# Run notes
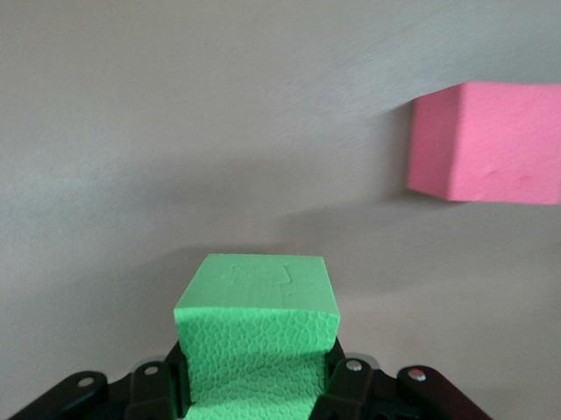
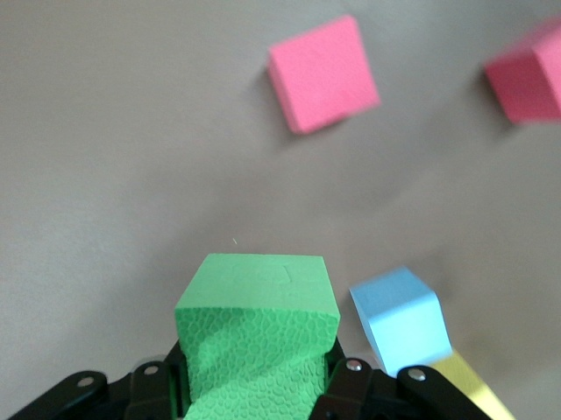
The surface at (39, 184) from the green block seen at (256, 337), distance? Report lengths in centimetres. 27.3 cm.
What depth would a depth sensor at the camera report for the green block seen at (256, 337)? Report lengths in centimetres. 12.0 cm.
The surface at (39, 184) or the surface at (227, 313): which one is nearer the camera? The surface at (227, 313).
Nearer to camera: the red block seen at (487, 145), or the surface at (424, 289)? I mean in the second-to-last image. The red block seen at (487, 145).
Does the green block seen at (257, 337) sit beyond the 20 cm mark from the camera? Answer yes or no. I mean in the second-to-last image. No.
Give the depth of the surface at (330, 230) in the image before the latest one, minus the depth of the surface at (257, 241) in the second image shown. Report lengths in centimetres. -7.9 cm.
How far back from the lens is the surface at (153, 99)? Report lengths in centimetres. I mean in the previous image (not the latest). 22.3 cm.
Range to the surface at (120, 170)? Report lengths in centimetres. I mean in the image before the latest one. 23.2 cm.
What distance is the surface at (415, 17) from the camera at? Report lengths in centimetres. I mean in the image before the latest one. 21.4 cm.
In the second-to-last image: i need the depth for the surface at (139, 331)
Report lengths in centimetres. 25.5 cm.
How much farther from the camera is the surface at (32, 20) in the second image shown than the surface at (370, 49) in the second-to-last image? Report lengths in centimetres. 4.4 cm.
